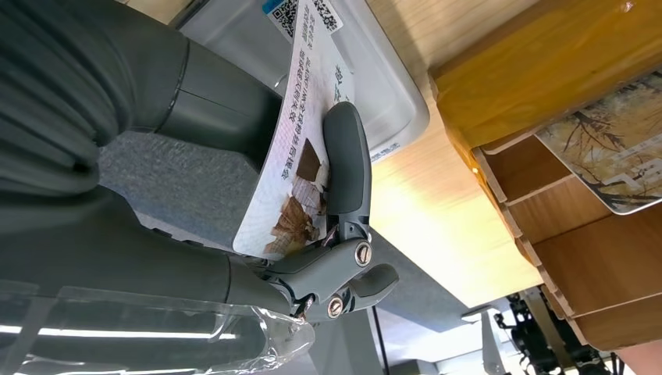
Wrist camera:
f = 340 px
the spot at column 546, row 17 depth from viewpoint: 160 millimetres
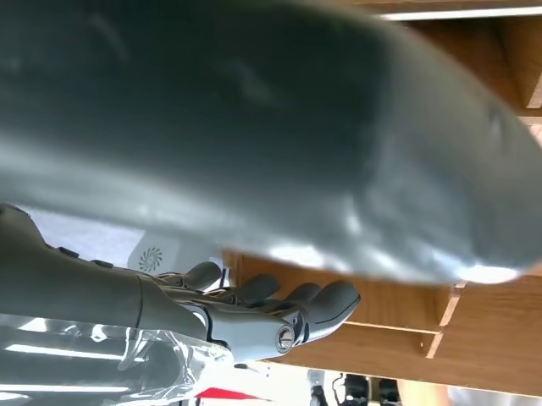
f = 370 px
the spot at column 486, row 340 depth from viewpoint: 196 millimetres
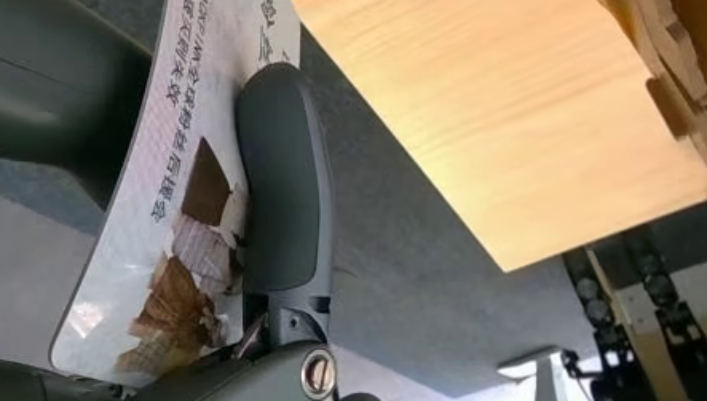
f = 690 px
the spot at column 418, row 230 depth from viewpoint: 2159 millimetres
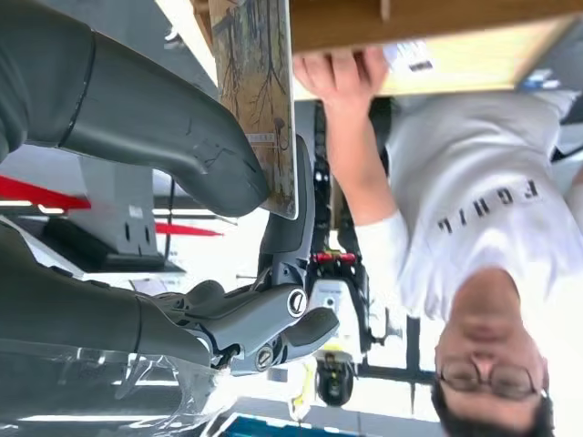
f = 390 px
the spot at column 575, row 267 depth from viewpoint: 737 millimetres
